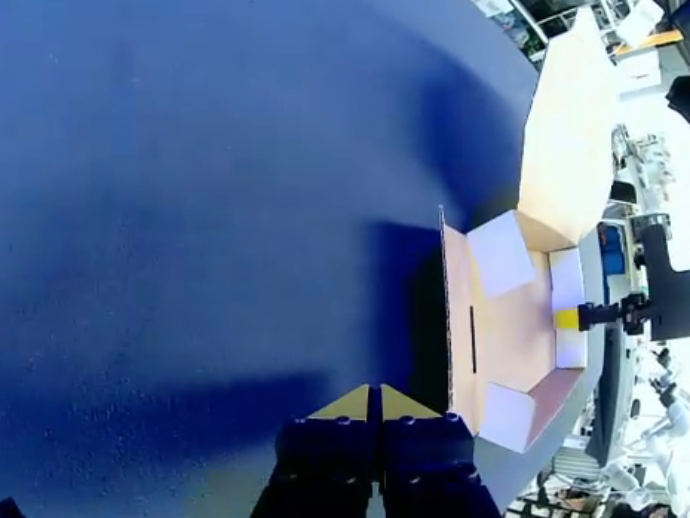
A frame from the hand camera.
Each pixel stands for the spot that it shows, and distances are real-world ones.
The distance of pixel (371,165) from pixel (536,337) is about 23 centimeters.
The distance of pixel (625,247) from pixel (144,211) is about 463 centimeters.
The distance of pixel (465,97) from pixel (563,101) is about 11 centimeters.
